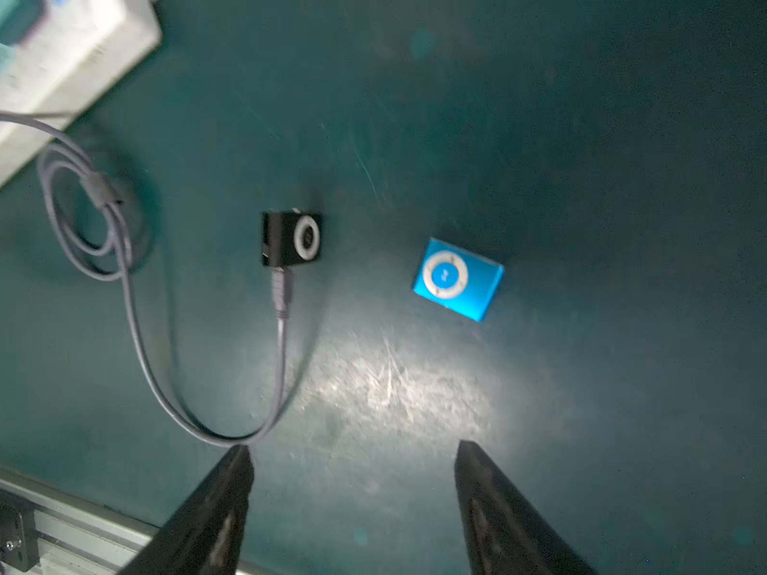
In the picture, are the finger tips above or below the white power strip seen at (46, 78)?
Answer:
below
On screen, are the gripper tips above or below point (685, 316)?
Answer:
below
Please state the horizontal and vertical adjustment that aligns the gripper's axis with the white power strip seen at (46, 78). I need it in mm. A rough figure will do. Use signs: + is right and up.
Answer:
[-215, 105]
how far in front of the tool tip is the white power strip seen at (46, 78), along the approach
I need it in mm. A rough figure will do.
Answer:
196
